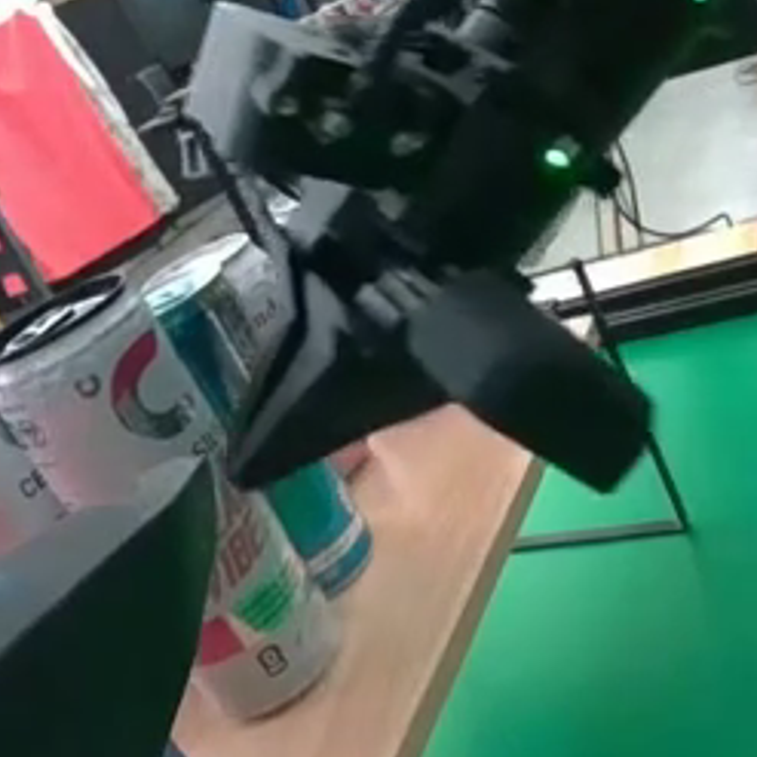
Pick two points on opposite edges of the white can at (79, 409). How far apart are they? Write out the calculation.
Real size ≈ 5.6 cm
Edges: (21, 445), (172, 352)
Size in the image = √((172 - 21)² + (445 - 352)²) = 177 px
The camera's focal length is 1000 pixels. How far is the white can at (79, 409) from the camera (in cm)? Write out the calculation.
Distance = focal length · real size / size in the image = 1000 · 5.6 / 177 = 31.6 cm
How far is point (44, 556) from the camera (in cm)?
7.9
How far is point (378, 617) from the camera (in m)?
0.372
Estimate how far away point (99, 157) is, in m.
5.217
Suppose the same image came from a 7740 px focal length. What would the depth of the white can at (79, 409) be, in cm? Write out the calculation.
Distance = focal length · real size / size in the image = 7740 · 5.6 / 177 = 244.9 cm
